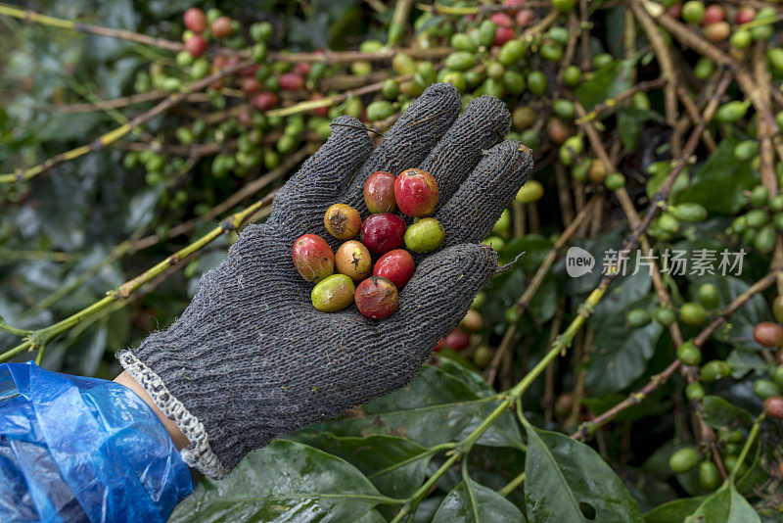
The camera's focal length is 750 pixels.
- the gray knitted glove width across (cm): 8.8
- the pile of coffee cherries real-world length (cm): 7.6
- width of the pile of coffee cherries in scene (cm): 4.6
